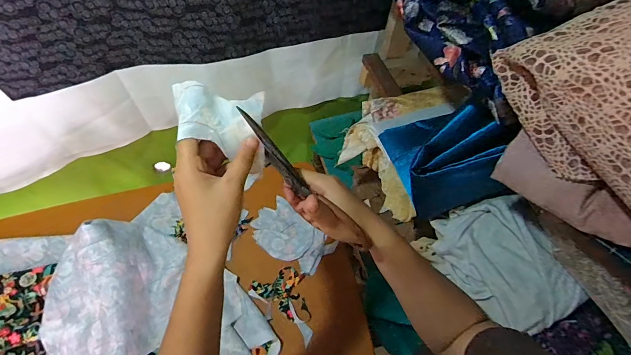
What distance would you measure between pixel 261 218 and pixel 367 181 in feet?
0.96

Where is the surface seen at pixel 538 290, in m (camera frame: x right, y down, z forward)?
(0.284, 0.144, 0.435)

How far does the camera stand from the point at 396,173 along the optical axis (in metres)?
0.58

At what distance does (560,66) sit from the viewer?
276mm

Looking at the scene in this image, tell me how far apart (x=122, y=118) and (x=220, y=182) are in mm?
705

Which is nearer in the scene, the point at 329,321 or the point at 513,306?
the point at 513,306

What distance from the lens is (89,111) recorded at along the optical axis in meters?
0.77

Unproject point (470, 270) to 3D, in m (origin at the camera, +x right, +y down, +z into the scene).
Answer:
(0.215, 0.130, 0.470)

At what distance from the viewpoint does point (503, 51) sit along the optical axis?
0.31 m

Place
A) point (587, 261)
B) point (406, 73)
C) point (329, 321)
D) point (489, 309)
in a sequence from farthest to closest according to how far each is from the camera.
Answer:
point (406, 73)
point (329, 321)
point (489, 309)
point (587, 261)

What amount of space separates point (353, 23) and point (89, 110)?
686 millimetres

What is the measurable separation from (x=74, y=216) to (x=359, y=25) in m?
0.80

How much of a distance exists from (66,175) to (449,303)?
3.766 feet

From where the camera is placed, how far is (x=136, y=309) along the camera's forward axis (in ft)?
1.85

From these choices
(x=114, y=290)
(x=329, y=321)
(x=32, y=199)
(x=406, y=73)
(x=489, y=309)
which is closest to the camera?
(x=489, y=309)

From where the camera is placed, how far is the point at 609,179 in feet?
0.93

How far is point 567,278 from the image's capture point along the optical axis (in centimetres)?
43.7

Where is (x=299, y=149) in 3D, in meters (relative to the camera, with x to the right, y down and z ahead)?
(-0.060, -0.098, 1.109)

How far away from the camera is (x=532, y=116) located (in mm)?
325

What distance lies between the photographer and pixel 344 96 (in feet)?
3.33

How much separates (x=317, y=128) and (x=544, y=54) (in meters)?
0.72

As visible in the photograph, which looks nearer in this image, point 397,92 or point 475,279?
point 475,279
